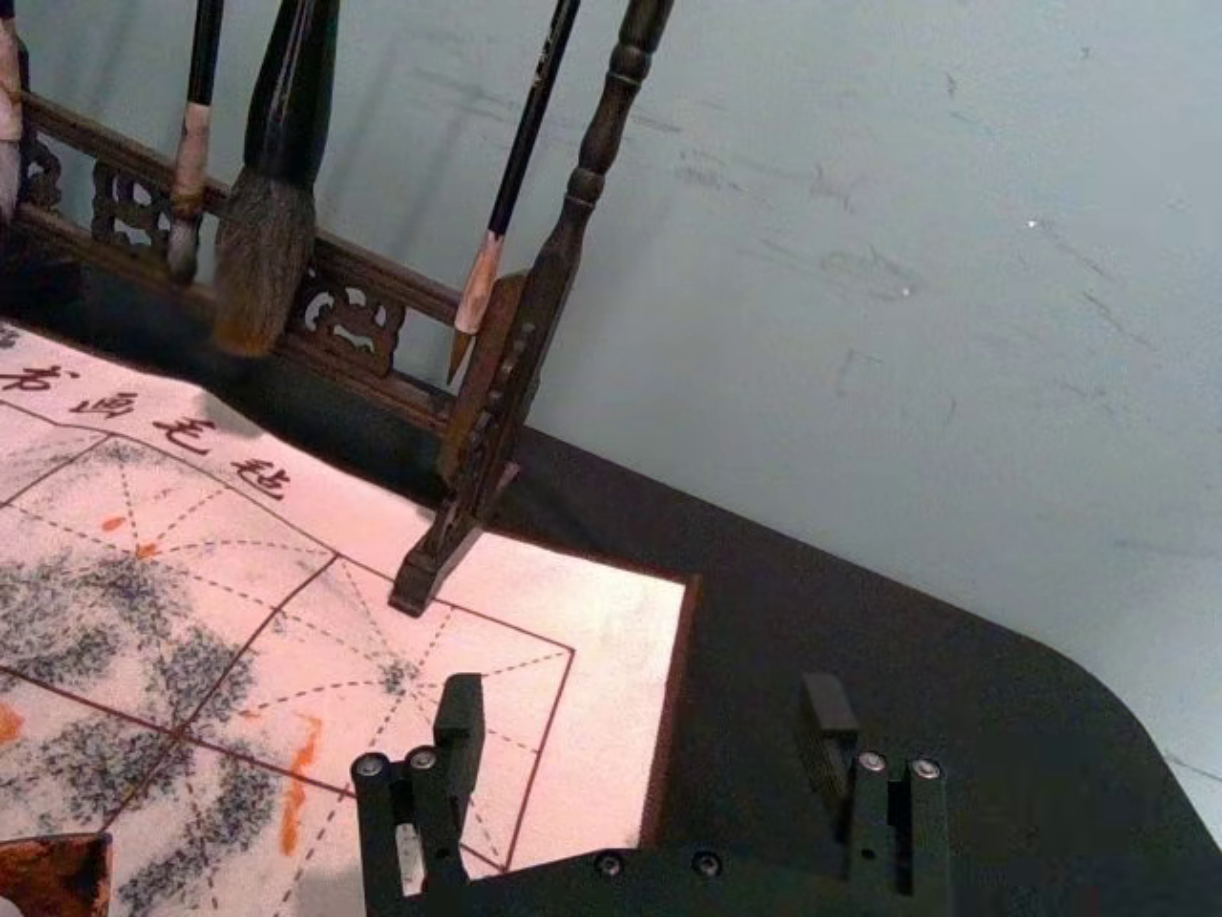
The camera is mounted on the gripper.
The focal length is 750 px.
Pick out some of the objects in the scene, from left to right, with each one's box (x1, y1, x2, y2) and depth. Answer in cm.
white calligraphy felt mat: [0, 325, 691, 915]; 23.7 cm
wooden brush stand: [17, 0, 672, 615]; 29.7 cm
calligraphy brush: [166, 0, 223, 285]; 27.7 cm
calligraphy brush: [212, 0, 340, 357]; 26.0 cm
calligraphy brush: [447, 0, 580, 380]; 26.2 cm

